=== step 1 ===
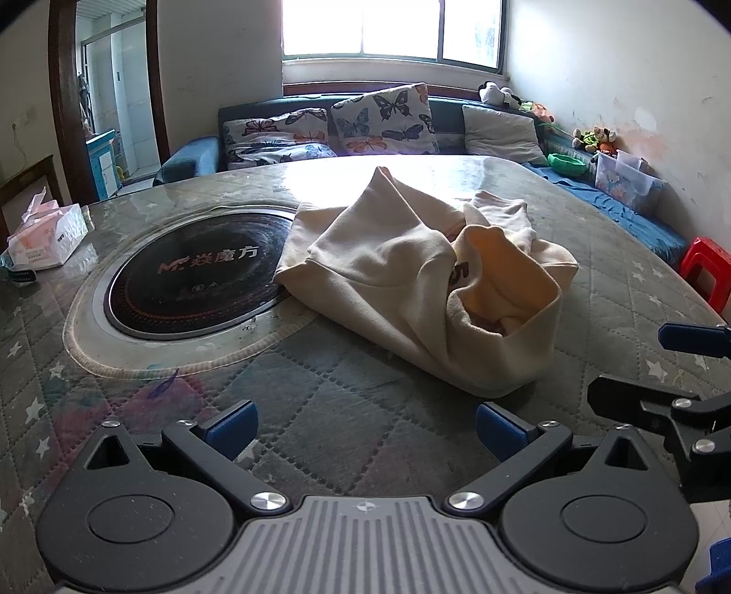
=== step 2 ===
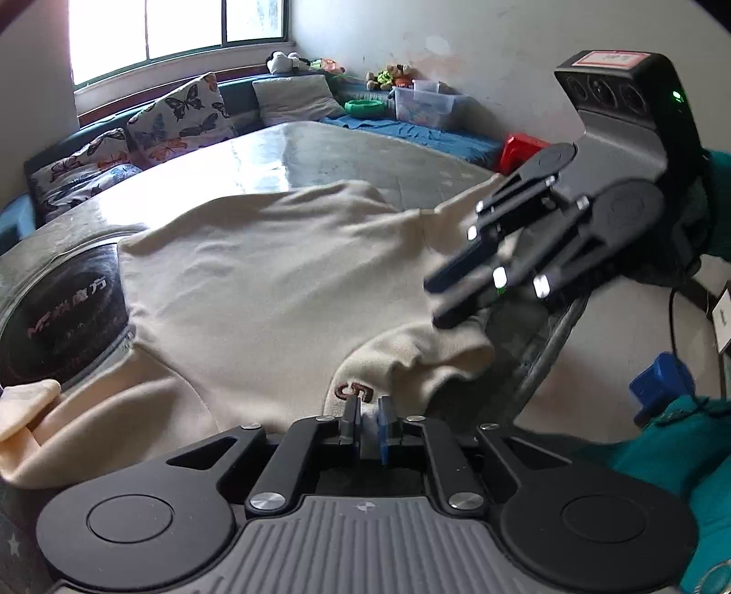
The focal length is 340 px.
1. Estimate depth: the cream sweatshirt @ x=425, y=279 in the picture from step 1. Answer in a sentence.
The depth of the cream sweatshirt @ x=425, y=279 in the picture from step 1 is 20.3 centimetres.
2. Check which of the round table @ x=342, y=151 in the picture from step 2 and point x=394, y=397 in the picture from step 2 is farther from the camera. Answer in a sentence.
In terms of distance to the camera, between the round table @ x=342, y=151 in the picture from step 2 and point x=394, y=397 in the picture from step 2 the larger belongs to the round table @ x=342, y=151 in the picture from step 2.
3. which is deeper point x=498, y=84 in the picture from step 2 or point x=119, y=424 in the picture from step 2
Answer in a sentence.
Comparing point x=119, y=424 in the picture from step 2 and point x=498, y=84 in the picture from step 2, the more distant object is point x=498, y=84 in the picture from step 2.
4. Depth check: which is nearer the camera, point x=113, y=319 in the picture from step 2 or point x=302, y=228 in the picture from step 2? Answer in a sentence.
For point x=113, y=319 in the picture from step 2 versus point x=302, y=228 in the picture from step 2, closer to the camera is point x=113, y=319 in the picture from step 2.
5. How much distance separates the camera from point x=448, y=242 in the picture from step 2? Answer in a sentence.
The distance between the lens and point x=448, y=242 in the picture from step 2 is 30.7 centimetres.
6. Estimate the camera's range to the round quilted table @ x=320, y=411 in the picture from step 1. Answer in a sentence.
The range from the camera to the round quilted table @ x=320, y=411 in the picture from step 1 is 18.2 centimetres.
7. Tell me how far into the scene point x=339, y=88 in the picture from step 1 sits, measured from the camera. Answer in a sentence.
The range from the camera to point x=339, y=88 in the picture from step 1 is 200.4 centimetres.
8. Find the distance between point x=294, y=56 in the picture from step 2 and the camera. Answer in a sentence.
The distance from the camera to point x=294, y=56 in the picture from step 2 is 194.1 centimetres.
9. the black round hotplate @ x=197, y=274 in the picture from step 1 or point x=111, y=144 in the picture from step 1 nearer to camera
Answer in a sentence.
Looking at the black round hotplate @ x=197, y=274 in the picture from step 1 and point x=111, y=144 in the picture from step 1, what sits nearer the lens is the black round hotplate @ x=197, y=274 in the picture from step 1.
